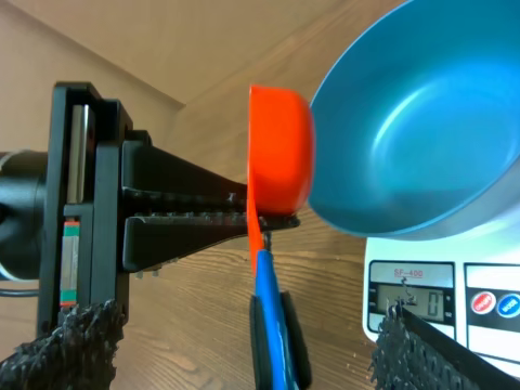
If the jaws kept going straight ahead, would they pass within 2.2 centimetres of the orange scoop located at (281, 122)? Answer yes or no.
no
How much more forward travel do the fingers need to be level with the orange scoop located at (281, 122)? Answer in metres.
0.073 metres
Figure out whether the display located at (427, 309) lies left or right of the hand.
right
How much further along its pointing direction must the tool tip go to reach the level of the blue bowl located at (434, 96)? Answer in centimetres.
20.7 centimetres
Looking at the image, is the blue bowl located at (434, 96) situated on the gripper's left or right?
right
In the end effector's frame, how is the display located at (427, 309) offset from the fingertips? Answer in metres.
right: 0.122 metres, then down: 0.104 metres, then forward: 0.118 metres
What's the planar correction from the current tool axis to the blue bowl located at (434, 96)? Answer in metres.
right: 0.140 metres, then up: 0.027 metres
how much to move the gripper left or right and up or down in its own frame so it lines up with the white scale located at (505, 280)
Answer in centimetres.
right: 15.3 centimetres, then down: 6.5 centimetres
